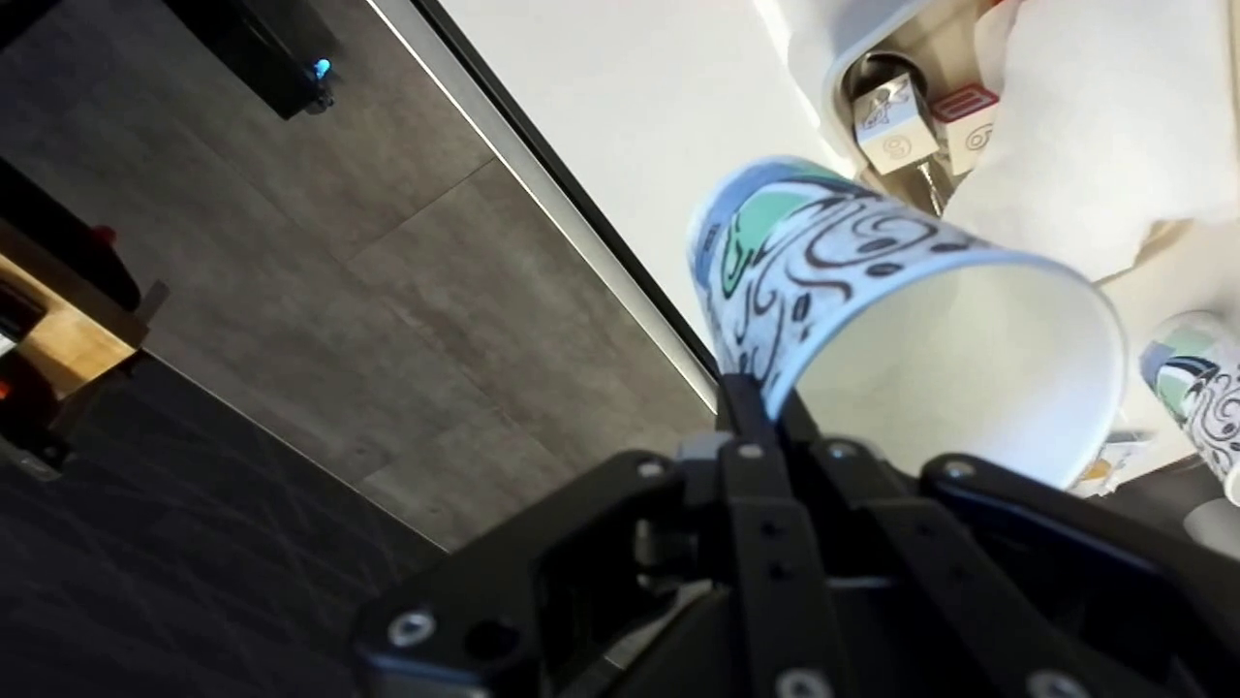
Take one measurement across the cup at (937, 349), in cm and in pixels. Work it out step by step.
Physical span ≈ 12.3 cm
Opposite edges: (690, 248), (1111, 421)
Apparent span = √((1111 - 690)² + (421 - 248)²) = 455 px
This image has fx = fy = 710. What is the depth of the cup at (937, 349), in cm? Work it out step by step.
Distance = focal length × physical span / apparent span = 710 × 12.3 / 455 = 19.2 cm
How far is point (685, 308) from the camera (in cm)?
44.9
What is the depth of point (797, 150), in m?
0.387
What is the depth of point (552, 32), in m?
0.338
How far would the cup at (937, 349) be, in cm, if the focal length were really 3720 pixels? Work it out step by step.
Distance = focal length × physical span / apparent span = 3720 × 12.3 / 455 = 100.6 cm
